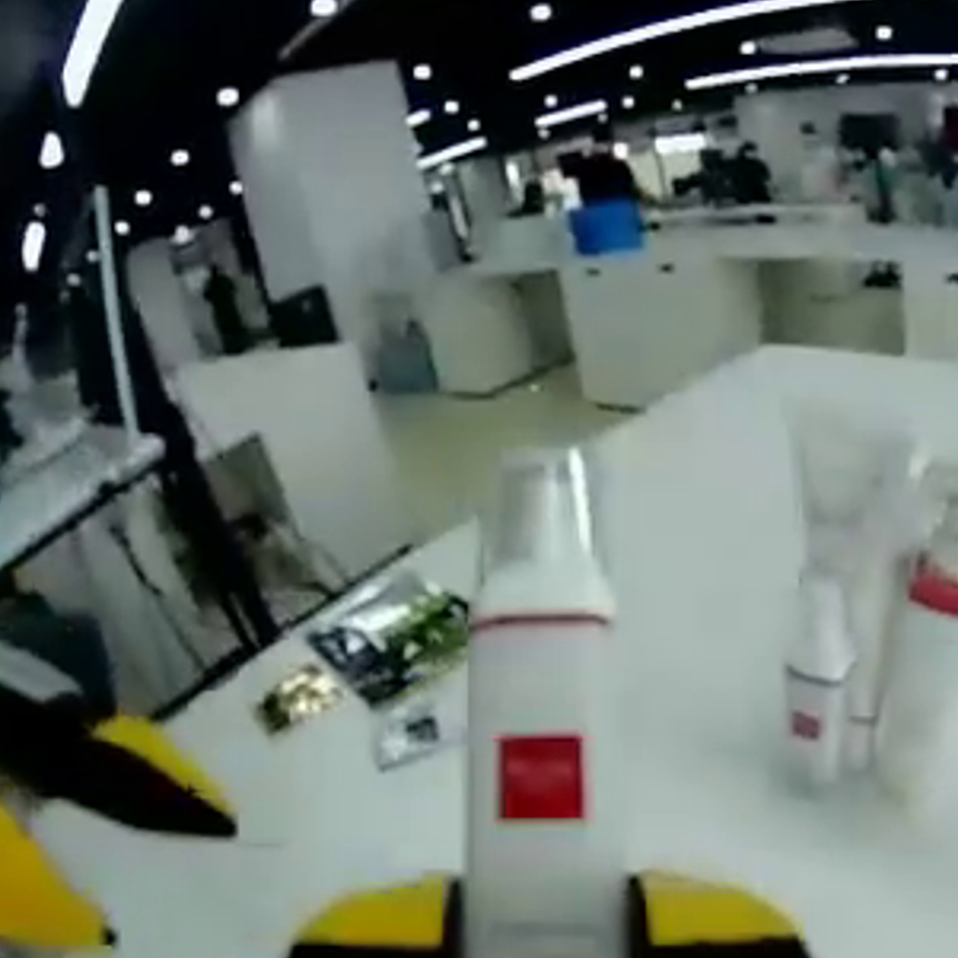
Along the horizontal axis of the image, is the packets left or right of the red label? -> left
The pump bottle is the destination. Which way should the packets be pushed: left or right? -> right
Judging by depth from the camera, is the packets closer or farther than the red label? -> farther
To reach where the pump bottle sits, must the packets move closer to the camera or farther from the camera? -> closer
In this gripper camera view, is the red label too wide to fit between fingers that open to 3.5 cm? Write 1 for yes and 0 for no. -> 0
